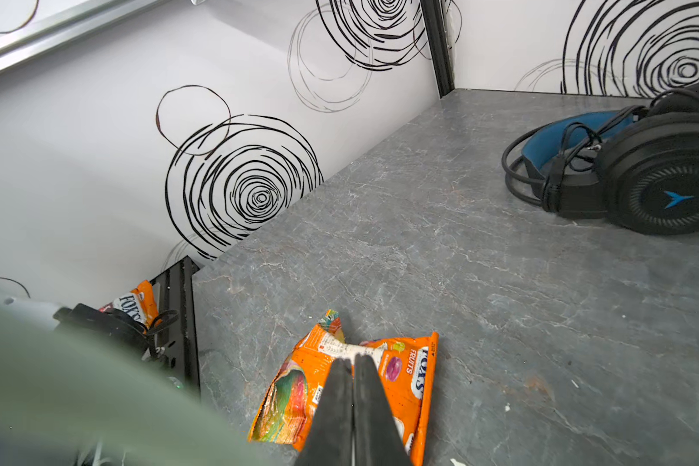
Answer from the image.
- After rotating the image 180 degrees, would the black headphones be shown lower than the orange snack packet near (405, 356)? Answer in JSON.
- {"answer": "yes"}
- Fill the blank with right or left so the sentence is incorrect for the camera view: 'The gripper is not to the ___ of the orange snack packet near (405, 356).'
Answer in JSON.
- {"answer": "left"}
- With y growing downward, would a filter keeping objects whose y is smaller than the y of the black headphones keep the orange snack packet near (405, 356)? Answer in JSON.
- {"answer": "no"}
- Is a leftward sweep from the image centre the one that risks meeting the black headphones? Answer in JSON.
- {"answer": "no"}
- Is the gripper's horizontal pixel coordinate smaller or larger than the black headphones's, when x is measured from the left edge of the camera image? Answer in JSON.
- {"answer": "smaller"}
